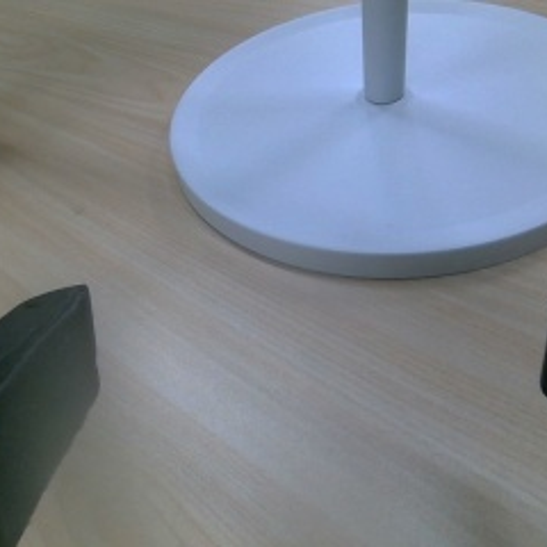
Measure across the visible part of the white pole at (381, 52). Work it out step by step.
True span ≈ 1.7 cm
Endpoints: (363, 52), (404, 52)
Span in pixels = 404 - 363 = 41 px
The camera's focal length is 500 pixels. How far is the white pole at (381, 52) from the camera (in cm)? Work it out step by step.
Distance = focal length × true span / span in pixels = 500 × 1.7 / 41 = 20.7 cm
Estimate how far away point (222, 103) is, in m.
0.250
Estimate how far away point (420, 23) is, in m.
0.275
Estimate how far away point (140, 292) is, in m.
0.189
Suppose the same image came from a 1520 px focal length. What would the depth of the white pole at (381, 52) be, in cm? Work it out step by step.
Distance = focal length × true span / span in pixels = 1520 × 1.7 / 41 = 63.0 cm
